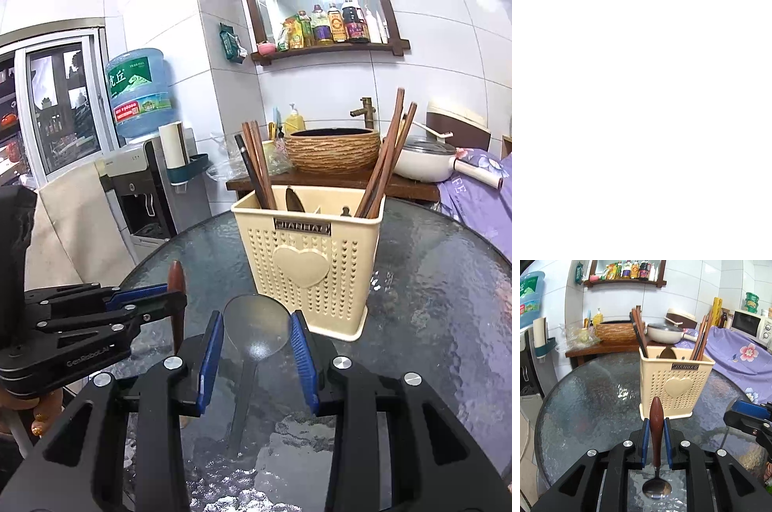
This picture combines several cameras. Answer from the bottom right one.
Query: How far from the camera would you say the white pan at (663, 333) is?
A: 8.3 inches
B: 56.2 inches
C: 29.7 inches
D: 15.7 inches
Result: C
Query: Does the woven basin at (617, 330) lie beyond 18 inches of the camera?
A: No
B: Yes
Result: B
Query: How far is the purple floral cloth at (750, 361) from where the picture was taken?
A: 23.0 inches
B: 5.0 inches
C: 10.8 inches
D: 49.1 inches
Result: A
Query: How far back from the lens is the spot at pixel (578, 453)?
A: 29.7 inches
B: 14.9 inches
C: 7.5 inches
D: 59.2 inches
Result: C
Query: Looking at this photo, is the spot at pixel (604, 370) or the spot at pixel (678, 369) farther from where the picture was taken?
A: the spot at pixel (604, 370)
B: the spot at pixel (678, 369)
Result: A
Query: Identify the one closer to the camera: the spot at pixel (703, 413) or the cream perforated utensil holder at (673, 384).
A: the spot at pixel (703, 413)
B: the cream perforated utensil holder at (673, 384)
Result: B
